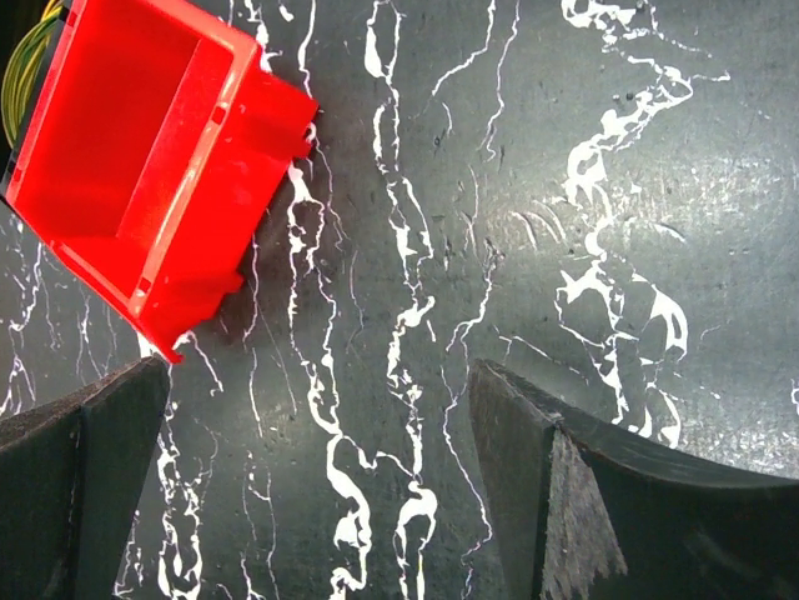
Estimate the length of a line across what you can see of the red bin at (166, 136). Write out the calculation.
True size: about 13.2 cm
Edge pixels: (34, 107), (257, 222)
Size in pixels = sqrt((257 - 34)^2 + (222 - 107)^2) = 251 px
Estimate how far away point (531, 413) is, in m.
0.100
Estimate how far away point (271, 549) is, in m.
0.331
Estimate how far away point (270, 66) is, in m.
0.316
